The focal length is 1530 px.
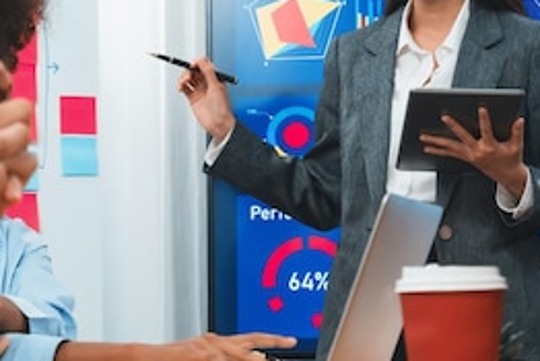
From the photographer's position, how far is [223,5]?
3834 millimetres

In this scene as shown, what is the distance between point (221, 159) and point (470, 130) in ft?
2.11

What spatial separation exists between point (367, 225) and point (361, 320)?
1756 mm

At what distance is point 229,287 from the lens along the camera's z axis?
3762 mm

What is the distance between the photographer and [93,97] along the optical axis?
151 inches

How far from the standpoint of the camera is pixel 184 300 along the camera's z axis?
4.11 metres

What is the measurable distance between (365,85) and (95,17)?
40.0 inches

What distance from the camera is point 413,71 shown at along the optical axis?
307 cm

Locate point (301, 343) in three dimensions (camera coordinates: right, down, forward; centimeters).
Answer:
(8, 40, 370)

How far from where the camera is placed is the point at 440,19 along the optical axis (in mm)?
3099

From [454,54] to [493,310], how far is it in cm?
199

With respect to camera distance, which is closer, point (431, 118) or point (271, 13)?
point (431, 118)

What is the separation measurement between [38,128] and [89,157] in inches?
6.7

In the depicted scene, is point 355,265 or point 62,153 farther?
point 62,153

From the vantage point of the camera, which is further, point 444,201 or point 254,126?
point 254,126

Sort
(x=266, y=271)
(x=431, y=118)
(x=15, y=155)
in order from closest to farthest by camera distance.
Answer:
1. (x=15, y=155)
2. (x=431, y=118)
3. (x=266, y=271)

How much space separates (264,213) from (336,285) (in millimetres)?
832

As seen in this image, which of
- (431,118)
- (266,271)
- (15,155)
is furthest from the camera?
(266,271)

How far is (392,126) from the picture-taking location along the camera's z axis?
301 centimetres

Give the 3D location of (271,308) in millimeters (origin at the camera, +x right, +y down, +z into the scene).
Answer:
(3, 315, 3749)

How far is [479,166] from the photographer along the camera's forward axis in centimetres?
262

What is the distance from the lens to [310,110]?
150 inches

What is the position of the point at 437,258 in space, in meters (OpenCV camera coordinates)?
(0.31, 0.14, 2.81)
